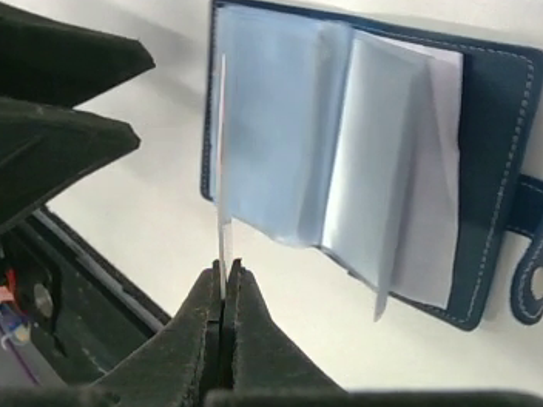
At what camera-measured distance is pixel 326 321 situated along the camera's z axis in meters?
0.288

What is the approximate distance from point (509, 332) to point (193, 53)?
0.197 meters

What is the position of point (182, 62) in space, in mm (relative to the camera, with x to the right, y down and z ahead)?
(-46, -74, 315)

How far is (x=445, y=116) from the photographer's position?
205 mm

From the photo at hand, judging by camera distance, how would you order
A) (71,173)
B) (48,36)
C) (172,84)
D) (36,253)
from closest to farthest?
(71,173), (48,36), (172,84), (36,253)

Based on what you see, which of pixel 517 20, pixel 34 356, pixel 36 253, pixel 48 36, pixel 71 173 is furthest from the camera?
pixel 34 356

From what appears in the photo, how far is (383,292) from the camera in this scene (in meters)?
0.229

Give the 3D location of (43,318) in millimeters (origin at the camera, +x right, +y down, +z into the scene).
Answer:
(-195, 98, 512)

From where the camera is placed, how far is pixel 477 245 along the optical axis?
21.4 cm

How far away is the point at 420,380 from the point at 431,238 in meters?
0.073

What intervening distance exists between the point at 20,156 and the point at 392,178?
14.1 cm

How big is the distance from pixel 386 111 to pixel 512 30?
0.158 feet

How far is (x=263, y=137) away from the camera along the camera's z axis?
0.272 metres

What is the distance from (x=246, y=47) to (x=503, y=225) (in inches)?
5.20

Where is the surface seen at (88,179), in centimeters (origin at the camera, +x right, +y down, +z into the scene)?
(-12.6, -1.7, 41.4)

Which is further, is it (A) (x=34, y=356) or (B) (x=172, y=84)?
(A) (x=34, y=356)

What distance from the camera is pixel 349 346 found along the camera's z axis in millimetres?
282

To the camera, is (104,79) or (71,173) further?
(104,79)

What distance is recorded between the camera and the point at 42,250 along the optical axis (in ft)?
1.619

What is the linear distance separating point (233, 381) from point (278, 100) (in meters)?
0.191

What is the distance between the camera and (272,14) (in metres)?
0.254

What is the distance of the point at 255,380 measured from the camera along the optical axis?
0.266 ft
